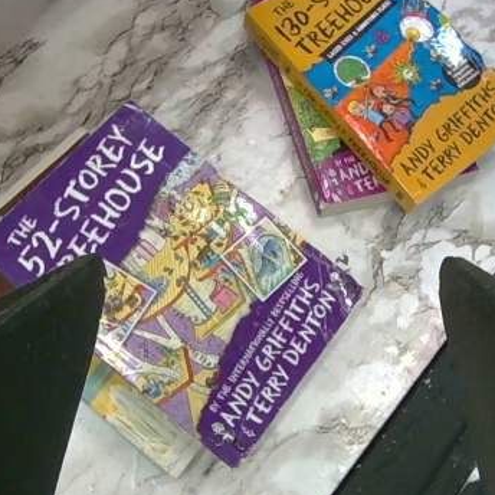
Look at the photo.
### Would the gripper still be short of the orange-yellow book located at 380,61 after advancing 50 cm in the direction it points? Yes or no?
no

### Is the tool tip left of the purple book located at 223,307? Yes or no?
no

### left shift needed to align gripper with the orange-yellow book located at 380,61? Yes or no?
no

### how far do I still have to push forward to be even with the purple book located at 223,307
To be level with the purple book located at 223,307, the gripper must still advance 8.5 cm.

